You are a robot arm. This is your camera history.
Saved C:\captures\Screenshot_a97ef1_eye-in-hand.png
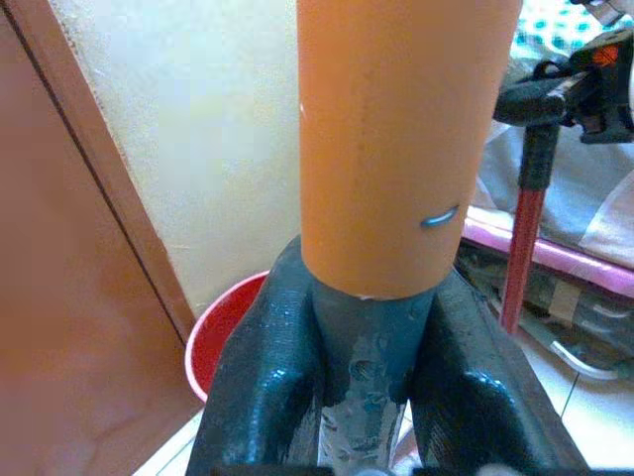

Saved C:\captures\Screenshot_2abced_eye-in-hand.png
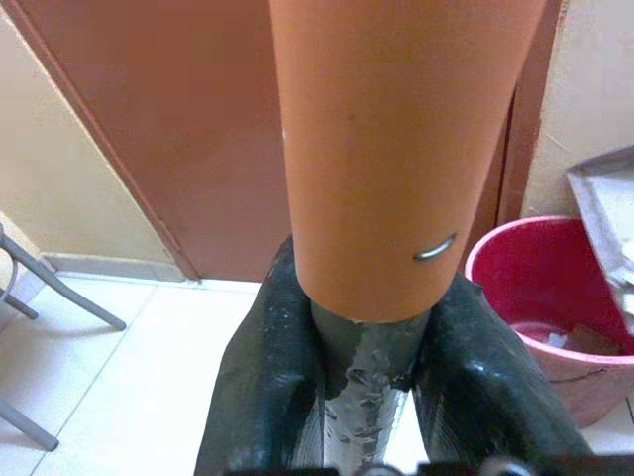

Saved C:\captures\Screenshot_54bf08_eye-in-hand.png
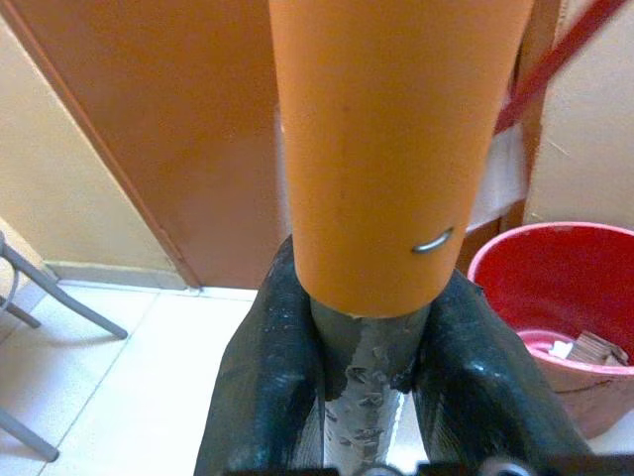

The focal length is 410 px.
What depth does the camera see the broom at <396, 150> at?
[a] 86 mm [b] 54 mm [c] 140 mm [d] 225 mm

[b] 54 mm

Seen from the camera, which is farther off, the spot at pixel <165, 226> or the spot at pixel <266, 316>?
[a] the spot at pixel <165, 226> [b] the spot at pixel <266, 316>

[a] the spot at pixel <165, 226>

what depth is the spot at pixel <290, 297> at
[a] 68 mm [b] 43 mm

[a] 68 mm

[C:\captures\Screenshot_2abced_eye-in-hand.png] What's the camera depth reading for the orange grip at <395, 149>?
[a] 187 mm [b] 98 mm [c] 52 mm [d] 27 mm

[c] 52 mm

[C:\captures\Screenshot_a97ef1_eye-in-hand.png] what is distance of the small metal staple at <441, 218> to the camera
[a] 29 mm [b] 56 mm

[b] 56 mm

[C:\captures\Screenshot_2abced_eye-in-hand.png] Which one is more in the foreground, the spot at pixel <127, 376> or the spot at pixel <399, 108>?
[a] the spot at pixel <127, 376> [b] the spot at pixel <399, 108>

[b] the spot at pixel <399, 108>

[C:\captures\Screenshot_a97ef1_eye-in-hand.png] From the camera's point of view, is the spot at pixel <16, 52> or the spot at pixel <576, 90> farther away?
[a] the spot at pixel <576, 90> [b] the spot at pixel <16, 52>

[b] the spot at pixel <16, 52>

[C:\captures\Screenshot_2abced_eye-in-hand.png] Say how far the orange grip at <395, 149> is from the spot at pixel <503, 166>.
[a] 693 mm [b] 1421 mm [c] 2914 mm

[a] 693 mm

